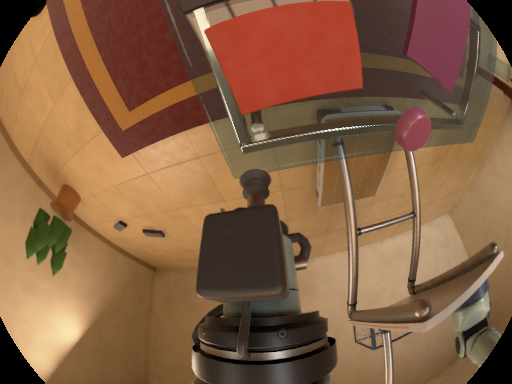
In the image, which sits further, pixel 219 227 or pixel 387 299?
pixel 387 299

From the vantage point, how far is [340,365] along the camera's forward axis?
4.257 ft

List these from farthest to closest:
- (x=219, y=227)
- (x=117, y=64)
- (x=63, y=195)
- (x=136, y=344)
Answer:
(x=136, y=344)
(x=63, y=195)
(x=117, y=64)
(x=219, y=227)

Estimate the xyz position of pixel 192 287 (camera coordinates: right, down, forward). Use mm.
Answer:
(-1149, 1728, 2630)

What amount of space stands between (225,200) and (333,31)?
1247mm

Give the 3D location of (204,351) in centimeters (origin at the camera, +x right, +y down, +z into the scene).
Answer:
(-2.3, 7.0, 4.9)

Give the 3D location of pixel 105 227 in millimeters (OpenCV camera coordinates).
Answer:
(-2102, 496, 1710)

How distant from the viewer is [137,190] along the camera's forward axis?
46.89 inches

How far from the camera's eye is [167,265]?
2781 millimetres

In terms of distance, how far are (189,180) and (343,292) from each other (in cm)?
255.9

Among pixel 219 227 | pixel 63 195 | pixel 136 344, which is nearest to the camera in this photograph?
pixel 219 227

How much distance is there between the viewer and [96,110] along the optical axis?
0.62 metres

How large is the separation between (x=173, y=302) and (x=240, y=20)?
360.3cm

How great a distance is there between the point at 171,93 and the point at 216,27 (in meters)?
0.61

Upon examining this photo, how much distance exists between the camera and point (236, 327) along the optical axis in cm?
4.8

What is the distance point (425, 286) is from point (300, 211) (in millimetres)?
1162

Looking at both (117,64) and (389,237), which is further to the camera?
(389,237)

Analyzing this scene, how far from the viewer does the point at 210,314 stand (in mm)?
71

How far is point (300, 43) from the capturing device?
21.9cm

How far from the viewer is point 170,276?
2840 mm

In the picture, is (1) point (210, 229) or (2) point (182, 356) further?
(2) point (182, 356)

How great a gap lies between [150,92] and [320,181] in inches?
42.33

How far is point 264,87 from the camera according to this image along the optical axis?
289 millimetres
